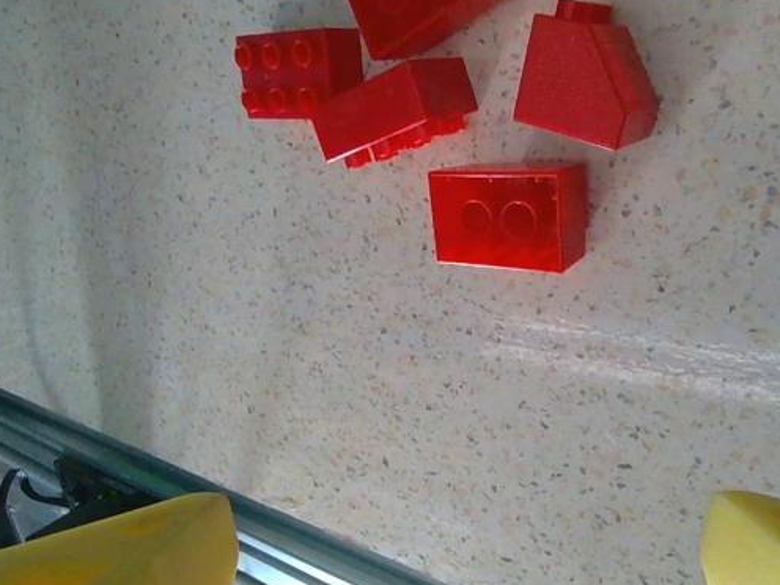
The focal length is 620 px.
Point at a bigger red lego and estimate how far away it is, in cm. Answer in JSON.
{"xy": [422, 99], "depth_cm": 19.0}
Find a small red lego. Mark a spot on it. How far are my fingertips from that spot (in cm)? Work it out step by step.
Where the fingertips would meet: at (467, 522), depth: about 9.3 cm
Small red lego: at (516, 216), depth: about 19.6 cm
Ahead = object depth - fingertip depth = 19.6 - 9.3 = 10.3 cm
Right of the fingertips: about 1.7 cm
Down from the fingertips: about -5.9 cm
Straight-line distance = sqrt(ahead^2 + right^2 + down^2) = sqrt(10.3^2 + 1.7^2 + (-5.9)^2) = 12.0 cm
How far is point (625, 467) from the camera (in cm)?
22.9
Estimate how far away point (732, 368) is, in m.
0.20
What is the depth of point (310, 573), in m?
0.38
